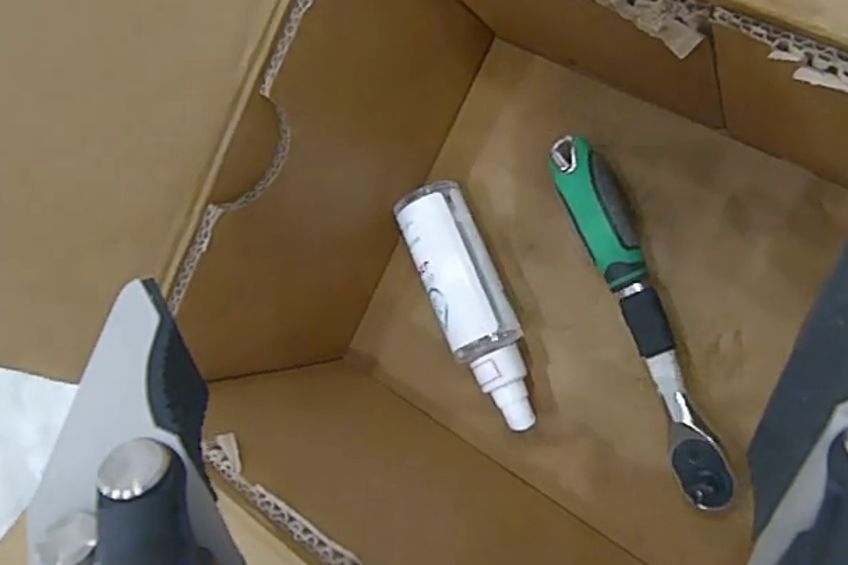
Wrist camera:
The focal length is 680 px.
In the real world, how wide is the white spray bottle?
(a) 2.4 inches
(b) 1.0 inches
(c) 0.7 inches
(d) 1.6 inches
(d)
I need the length of the white spray bottle.
(a) 3.9 inches
(b) 5.7 inches
(b)
